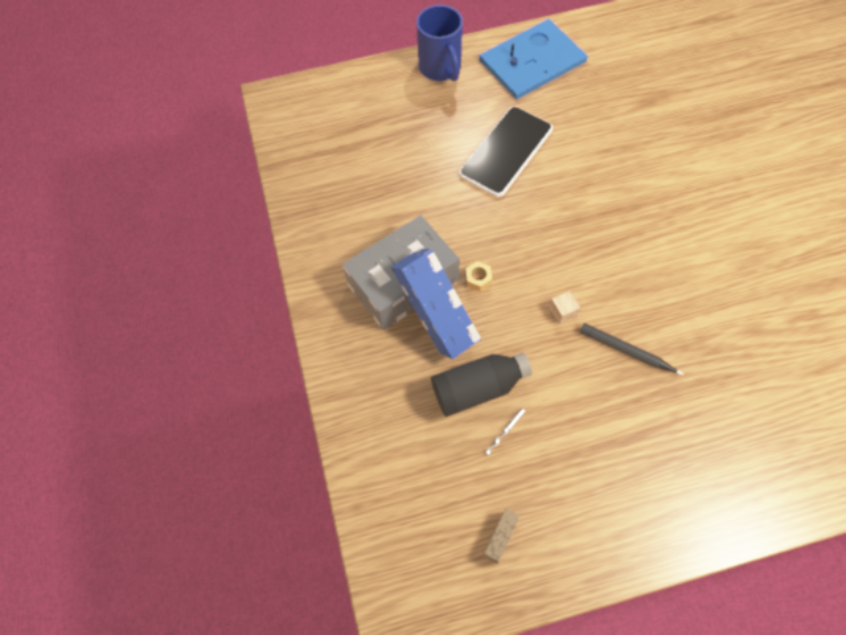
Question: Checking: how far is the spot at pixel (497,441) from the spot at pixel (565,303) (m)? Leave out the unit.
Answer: 0.20

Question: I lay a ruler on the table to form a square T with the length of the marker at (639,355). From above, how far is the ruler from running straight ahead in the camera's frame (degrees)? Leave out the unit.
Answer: 29

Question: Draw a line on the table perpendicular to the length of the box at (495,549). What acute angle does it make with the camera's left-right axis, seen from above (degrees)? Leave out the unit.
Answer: 31

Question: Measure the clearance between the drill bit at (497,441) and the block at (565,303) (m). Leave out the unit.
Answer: 0.13

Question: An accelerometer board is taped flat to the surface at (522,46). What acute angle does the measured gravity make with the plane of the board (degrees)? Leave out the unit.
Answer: 89

